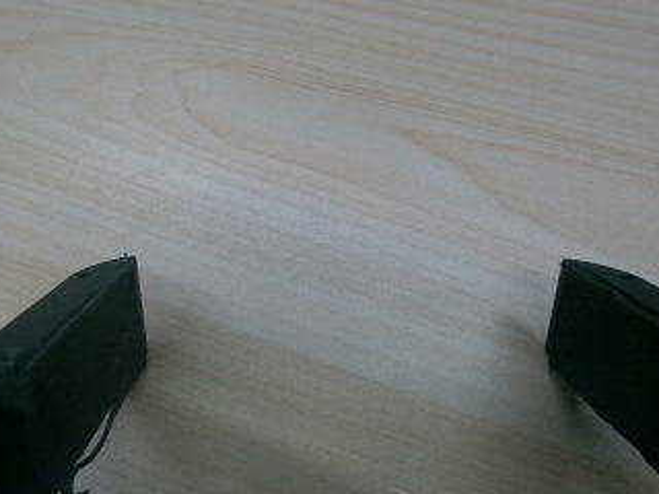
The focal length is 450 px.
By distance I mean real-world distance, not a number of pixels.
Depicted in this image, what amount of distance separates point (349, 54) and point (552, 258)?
0.09m

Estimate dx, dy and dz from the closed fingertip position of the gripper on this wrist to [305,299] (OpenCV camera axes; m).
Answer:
(-0.008, 0.004, -0.007)

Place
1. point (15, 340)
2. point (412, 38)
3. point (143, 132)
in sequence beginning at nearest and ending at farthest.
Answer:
point (15, 340) < point (143, 132) < point (412, 38)

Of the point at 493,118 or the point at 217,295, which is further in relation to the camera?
the point at 493,118

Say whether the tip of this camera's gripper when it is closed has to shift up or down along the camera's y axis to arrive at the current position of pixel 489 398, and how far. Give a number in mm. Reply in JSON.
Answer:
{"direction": "down", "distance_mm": 24}

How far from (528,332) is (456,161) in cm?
5.0

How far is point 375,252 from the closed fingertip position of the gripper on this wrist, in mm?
12

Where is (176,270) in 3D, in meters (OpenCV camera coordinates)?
(-0.038, 0.006, 0.107)

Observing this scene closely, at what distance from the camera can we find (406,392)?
0.320ft

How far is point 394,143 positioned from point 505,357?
64mm

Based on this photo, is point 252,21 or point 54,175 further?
point 252,21

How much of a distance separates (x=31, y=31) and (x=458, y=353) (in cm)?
16.7

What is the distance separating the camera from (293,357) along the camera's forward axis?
99 millimetres

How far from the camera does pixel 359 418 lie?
0.309ft

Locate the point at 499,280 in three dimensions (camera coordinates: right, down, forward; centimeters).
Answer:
(4.1, 0.8, 11.1)

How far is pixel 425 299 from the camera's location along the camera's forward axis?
108mm

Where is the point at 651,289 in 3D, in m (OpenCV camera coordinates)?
(0.053, 0.007, 0.077)

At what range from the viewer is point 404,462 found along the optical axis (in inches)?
3.58

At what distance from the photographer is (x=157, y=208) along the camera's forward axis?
11.5 centimetres

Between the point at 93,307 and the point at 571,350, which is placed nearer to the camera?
the point at 93,307

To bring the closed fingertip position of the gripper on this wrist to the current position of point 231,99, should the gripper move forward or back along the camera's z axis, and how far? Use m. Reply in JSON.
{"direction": "forward", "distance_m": 0.021}

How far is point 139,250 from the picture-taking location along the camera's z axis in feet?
0.36

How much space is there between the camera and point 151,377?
0.313 feet

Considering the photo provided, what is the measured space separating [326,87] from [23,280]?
3.91 inches

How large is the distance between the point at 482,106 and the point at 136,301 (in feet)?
0.37

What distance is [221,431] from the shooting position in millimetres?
91

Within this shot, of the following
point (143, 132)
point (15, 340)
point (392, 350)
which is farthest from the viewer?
point (143, 132)
